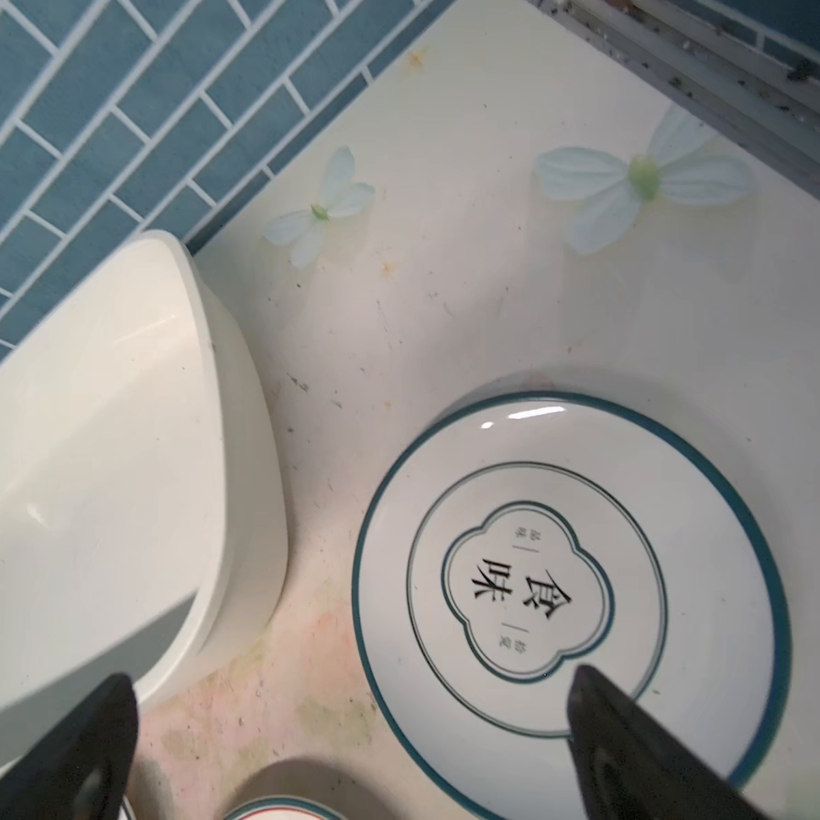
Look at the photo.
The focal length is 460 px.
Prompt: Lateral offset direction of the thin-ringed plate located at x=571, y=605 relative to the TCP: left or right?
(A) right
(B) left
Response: A

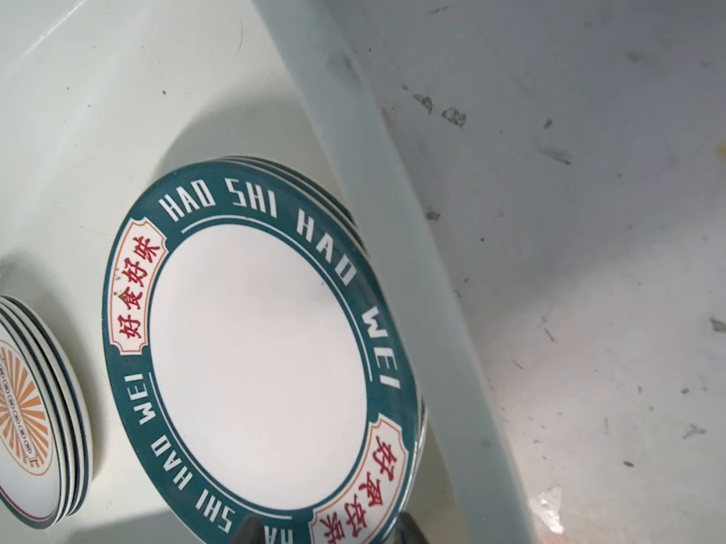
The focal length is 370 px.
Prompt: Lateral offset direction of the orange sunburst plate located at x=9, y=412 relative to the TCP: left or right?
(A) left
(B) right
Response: A

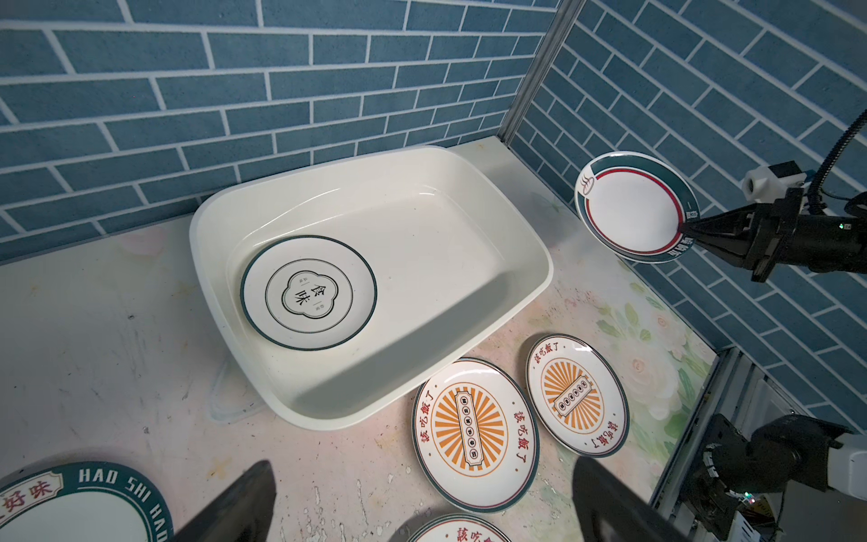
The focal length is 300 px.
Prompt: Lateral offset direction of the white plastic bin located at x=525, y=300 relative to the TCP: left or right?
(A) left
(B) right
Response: B

